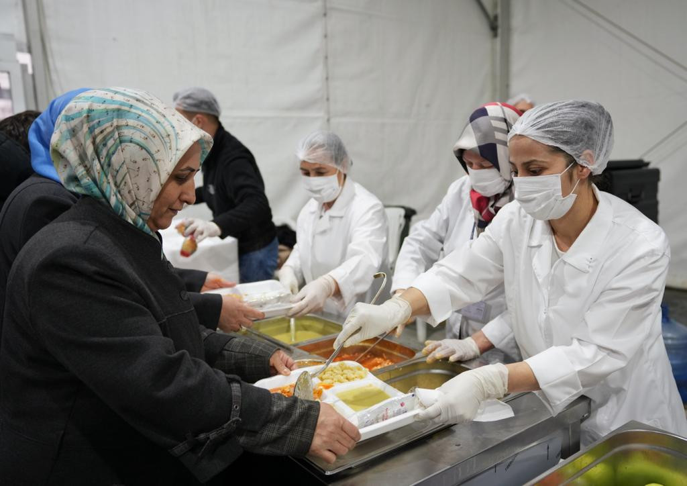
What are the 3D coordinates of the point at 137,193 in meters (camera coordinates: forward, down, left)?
(1.04, -0.10, 0.42)

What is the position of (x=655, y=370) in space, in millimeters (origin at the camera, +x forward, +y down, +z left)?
(1470, 364, -894)

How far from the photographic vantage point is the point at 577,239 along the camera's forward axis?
143cm

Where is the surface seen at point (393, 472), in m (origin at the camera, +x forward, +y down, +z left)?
(1.11, 0.49, -0.11)

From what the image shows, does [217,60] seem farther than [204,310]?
Yes

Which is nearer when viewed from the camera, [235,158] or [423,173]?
[235,158]

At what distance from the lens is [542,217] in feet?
4.83

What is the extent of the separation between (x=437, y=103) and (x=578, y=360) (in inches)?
196

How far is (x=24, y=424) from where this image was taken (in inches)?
41.3

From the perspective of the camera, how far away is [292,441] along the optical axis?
1.07 metres

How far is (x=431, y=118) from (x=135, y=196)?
17.0 ft

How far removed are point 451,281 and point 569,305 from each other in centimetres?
43

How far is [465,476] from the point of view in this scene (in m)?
1.13

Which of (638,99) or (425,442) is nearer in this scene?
(425,442)

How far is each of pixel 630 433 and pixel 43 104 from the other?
12.8 ft

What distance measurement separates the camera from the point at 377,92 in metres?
5.35

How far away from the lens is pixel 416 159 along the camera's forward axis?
5.76 meters

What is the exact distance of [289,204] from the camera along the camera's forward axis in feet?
15.7

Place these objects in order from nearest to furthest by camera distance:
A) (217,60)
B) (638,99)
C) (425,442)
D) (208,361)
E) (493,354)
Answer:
(425,442) → (208,361) → (493,354) → (217,60) → (638,99)

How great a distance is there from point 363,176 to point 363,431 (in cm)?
437

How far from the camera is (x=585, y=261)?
1398 mm

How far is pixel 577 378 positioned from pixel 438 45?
17.1 ft

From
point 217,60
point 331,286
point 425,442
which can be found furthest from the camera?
point 217,60
